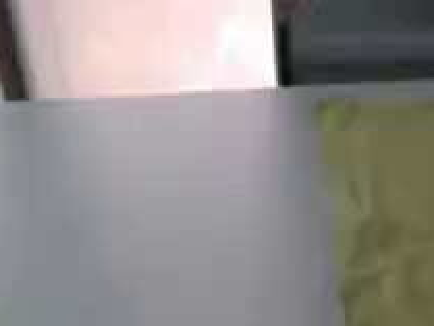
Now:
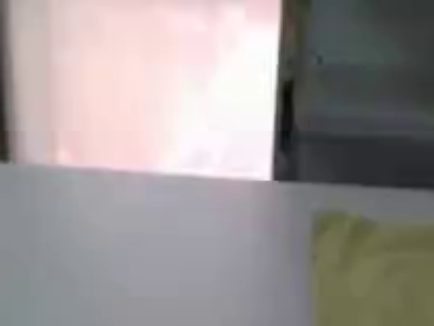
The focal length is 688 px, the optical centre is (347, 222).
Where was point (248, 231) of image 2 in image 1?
[262, 120]
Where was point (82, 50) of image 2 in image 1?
[87, 23]
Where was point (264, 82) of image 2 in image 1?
[261, 30]
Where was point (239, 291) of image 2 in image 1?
[261, 155]
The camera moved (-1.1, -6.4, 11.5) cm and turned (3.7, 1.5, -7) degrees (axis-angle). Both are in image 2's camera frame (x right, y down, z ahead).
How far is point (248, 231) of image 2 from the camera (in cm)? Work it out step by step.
Same point in image 1: (262, 120)
Lens distortion: small
Without the rotation = (262, 120) rotated by (-3.7, -1.5, 7) degrees = (255, 154)
Shift in y = 154 - 231 = -77 px
Pixels from centre = 154 - 222 = -68 px
Depth = (focal length · move down - pixels from centre · move ahead) / shift = (688 · (-6.4) - (-68) · 11.5) / (-77) = (-4403.2 - (-782)) / (-77) = -3621.2 / (-77) = 47.0 cm
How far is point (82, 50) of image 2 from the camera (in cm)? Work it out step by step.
Same point in image 1: (87, 23)
Lens distortion: small
Without the rotation = (87, 23) rotated by (-3.7, -1.5, 7) degrees = (95, 38)
Shift in x = 95 - 82 = 13 px
Pixels from centre = 95 - 347 = -252 px
Depth = (focal length · move right - pixels from centre · move ahead) / shift = (688 · (-1.1) - (-252) · 11.5) / 13 = (-756.8 - (-2898)) / 13 = 2141.2 / 13 = 164.7 cm
